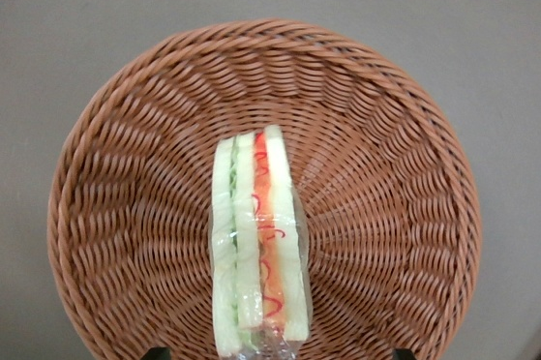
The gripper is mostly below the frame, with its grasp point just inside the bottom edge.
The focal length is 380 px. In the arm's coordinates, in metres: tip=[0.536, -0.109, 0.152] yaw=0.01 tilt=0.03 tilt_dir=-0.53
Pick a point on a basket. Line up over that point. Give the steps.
Basket: at (383, 180)
Where the gripper would land: (286, 329)
Error right in the image ≈ 0.072 m
Error up in the image ≈ 0.069 m
Image right, in the arm's axes = (cos(yaw), sin(yaw)) = (cos(0.01), sin(0.01)) = (1.000, 0.010)
Image up, in the arm's axes = (-sin(yaw), cos(yaw)) = (-0.010, 1.000)
Move = error right × image right + error up × image up = 0.072 × (1.000, 0.010) + 0.069 × (-0.010, 1.000) = (0.071, 0.070) m
Goal = tip + move = (0.536, -0.109) + (0.071, 0.070) = (0.607, -0.039) m
Distance to move = √(0.071² + 0.070²) = 0.100 m
Lined up before the move (within 0.02 m)? 0.100 ≥ 0.02, so no
